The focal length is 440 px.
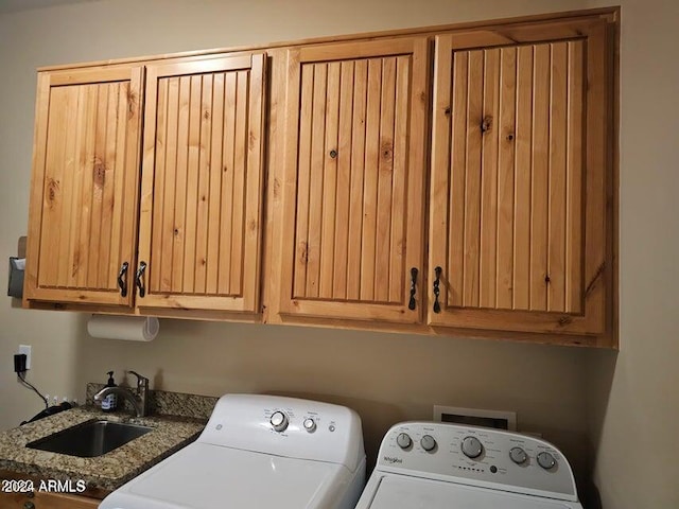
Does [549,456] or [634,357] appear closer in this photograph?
[634,357]

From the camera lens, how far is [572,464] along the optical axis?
1.54m

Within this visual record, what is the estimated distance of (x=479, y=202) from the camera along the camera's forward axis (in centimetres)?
130

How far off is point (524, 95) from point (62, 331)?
2.27 metres

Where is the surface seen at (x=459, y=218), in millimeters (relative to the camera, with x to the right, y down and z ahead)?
(360, -106, 1312)

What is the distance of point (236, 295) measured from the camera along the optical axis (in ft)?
4.93

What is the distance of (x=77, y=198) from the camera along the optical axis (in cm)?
169

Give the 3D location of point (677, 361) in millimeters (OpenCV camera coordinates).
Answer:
(676, 213, 879)

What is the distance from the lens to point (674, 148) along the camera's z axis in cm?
92

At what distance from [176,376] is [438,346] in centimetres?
117

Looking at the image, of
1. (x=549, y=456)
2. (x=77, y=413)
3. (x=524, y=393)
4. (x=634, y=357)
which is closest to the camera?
(x=634, y=357)

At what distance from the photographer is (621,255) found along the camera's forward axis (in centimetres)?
118

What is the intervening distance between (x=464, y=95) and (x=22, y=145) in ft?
7.19

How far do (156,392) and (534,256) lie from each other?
1687 mm

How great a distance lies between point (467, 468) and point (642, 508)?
1.56 ft

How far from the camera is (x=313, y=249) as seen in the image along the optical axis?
1437 millimetres

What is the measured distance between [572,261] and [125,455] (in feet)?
5.03

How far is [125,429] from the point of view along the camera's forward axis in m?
1.88

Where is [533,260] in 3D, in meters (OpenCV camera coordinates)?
(0.55, 0.02, 1.25)

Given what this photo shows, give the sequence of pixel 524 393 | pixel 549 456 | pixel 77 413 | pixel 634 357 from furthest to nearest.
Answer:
pixel 77 413, pixel 524 393, pixel 549 456, pixel 634 357

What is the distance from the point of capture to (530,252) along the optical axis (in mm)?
1253

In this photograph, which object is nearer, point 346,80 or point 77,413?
point 346,80

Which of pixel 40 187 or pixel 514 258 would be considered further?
pixel 40 187
